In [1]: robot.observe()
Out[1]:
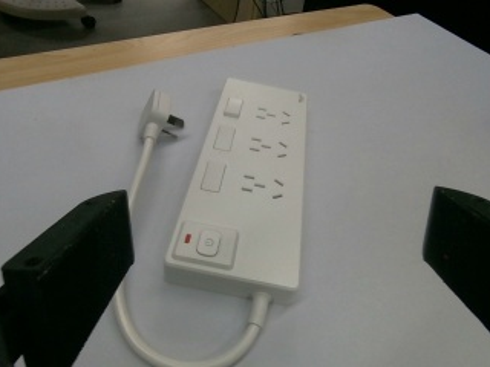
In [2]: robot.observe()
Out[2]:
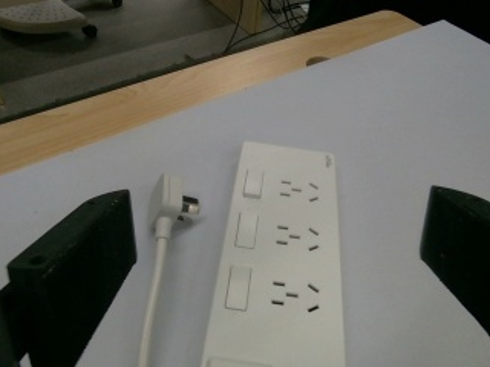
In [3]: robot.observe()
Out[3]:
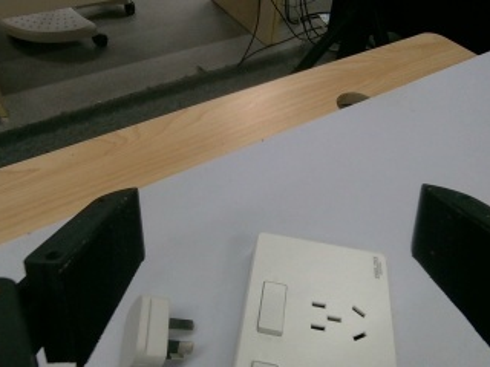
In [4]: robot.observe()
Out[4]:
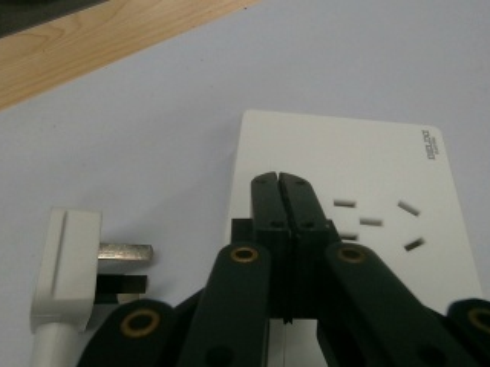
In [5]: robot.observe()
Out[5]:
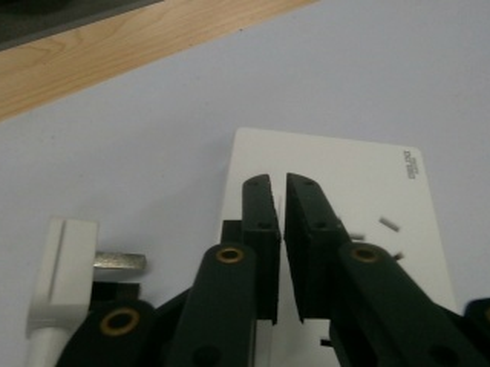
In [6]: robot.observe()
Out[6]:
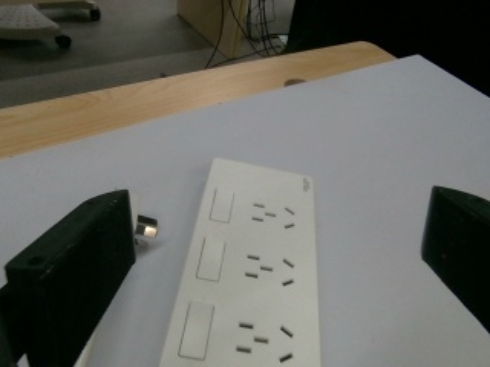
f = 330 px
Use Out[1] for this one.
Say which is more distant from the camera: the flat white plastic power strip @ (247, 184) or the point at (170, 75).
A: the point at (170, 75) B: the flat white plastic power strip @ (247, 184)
A: the point at (170, 75)
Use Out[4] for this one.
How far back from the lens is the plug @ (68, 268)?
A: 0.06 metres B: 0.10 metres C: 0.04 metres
B: 0.10 metres
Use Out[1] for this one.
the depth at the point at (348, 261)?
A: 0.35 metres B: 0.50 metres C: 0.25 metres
C: 0.25 metres
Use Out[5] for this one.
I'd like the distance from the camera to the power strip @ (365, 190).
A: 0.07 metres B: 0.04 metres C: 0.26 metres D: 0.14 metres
D: 0.14 metres
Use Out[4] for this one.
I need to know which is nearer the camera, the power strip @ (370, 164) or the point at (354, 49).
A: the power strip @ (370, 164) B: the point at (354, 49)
A: the power strip @ (370, 164)
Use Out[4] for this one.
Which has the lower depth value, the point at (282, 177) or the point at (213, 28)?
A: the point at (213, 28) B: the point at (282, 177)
B: the point at (282, 177)
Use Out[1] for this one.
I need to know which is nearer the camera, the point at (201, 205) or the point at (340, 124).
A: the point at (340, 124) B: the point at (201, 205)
B: the point at (201, 205)
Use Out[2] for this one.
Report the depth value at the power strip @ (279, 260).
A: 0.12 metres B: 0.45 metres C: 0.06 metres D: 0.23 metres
D: 0.23 metres
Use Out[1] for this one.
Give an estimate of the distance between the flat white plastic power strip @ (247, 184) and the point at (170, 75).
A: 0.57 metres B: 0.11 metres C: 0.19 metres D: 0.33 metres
C: 0.19 metres
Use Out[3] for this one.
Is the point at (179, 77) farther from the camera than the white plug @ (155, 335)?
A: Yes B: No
A: Yes
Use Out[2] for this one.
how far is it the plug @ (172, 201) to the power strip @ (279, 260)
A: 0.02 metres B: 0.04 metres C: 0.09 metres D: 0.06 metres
C: 0.09 metres
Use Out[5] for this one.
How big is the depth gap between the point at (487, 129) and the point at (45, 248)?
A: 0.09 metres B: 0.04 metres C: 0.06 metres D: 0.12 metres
A: 0.09 metres
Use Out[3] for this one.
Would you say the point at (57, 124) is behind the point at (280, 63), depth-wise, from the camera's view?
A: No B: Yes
A: No
